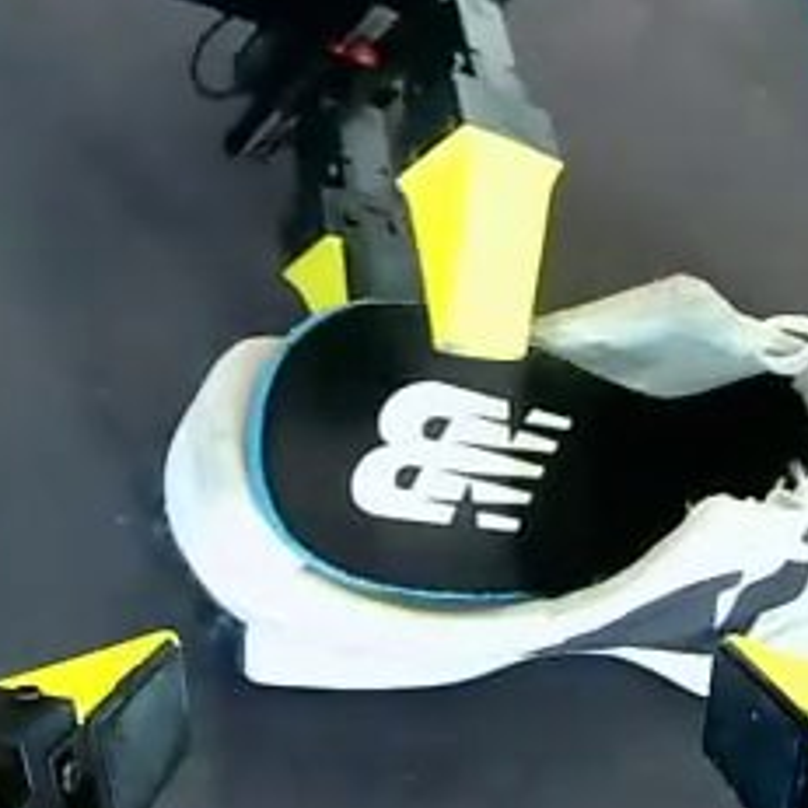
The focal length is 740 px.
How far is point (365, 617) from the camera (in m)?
0.159
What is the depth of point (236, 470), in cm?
15.6
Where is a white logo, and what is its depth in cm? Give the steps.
Pixel: (452, 449)
Endpoints: (439, 527), (476, 392)
Size in pixels = sqrt((476 - 439)^2 + (527 - 392)^2) = 140 px
Physical size ≈ 3.2 cm
Distance from the camera = focal length * physical size / size in pixels = 740 * 3.2 / 140 = 16.9 cm
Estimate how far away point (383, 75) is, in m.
0.184
